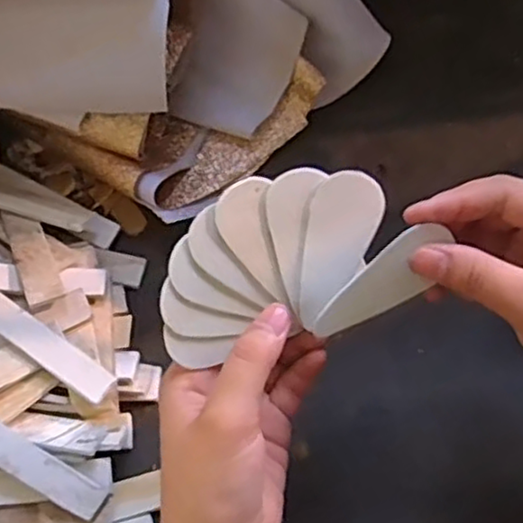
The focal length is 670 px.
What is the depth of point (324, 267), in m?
0.284
